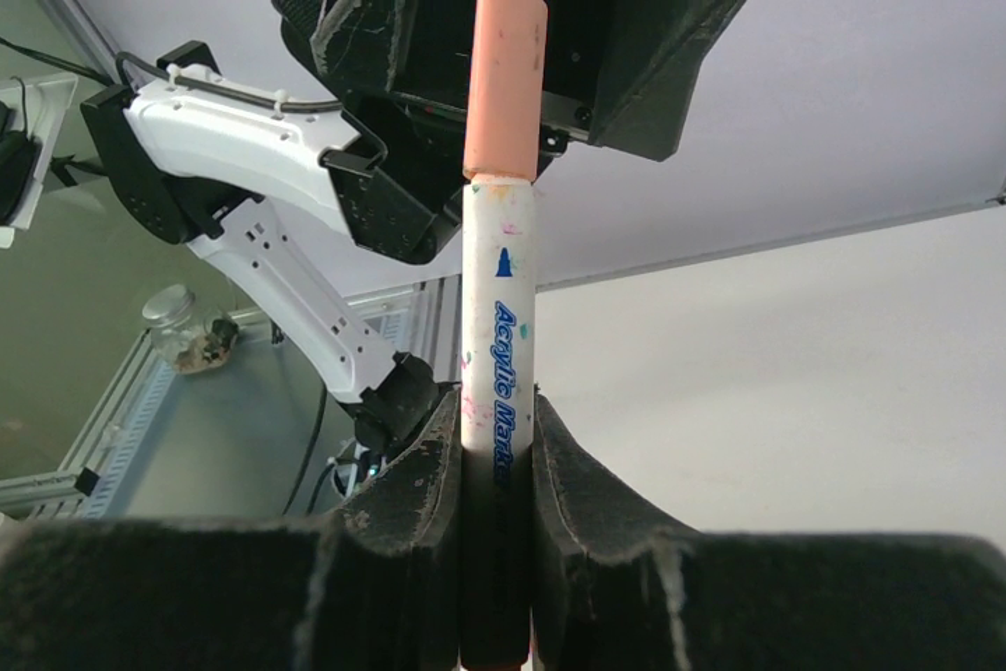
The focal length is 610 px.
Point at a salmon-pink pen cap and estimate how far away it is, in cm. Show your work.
Pixel: (506, 84)
Edge pixels: (470, 87), (541, 92)
Apparent size = √((541 − 470)² + (92 − 87)²) = 71 px
True size ≈ 1.2 cm
Distance = focal length × true size ÷ apparent size = 610 × 1.2 ÷ 71 = 10.3 cm
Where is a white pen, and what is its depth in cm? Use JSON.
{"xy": [496, 336], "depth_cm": 10.3}
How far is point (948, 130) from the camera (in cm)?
71.3
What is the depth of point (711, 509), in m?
0.55
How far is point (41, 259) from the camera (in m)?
1.41
